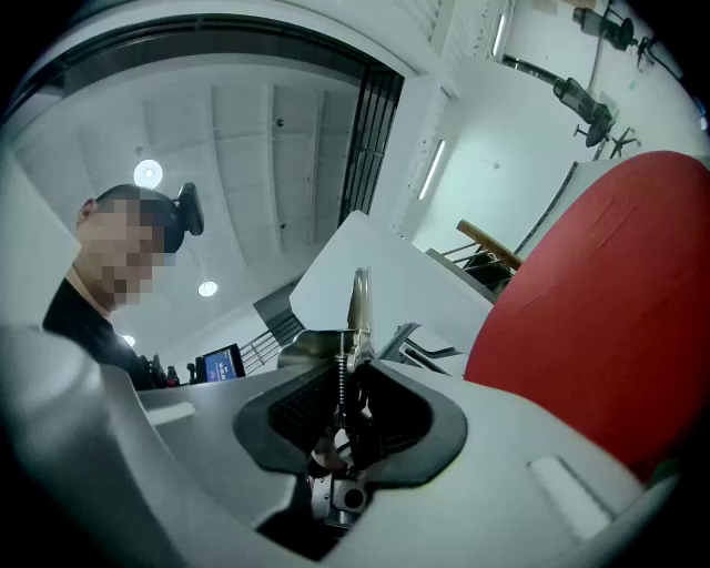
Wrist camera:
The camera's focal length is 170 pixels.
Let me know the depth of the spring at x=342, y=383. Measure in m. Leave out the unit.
0.097

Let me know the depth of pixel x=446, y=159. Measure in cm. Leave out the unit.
285.9

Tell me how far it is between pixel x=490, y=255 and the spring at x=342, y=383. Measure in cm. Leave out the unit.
312.0

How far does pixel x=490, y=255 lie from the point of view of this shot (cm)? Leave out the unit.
226.9

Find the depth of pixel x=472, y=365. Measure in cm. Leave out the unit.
58.6

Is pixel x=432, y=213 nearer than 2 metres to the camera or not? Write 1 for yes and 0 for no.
0

